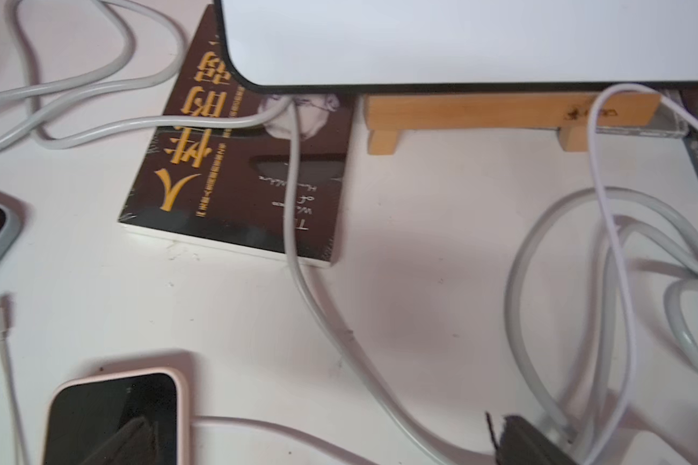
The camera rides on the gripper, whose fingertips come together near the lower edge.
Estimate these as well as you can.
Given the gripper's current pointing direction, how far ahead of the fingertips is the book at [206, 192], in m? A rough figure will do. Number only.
0.17

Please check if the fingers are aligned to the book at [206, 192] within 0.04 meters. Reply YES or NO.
NO

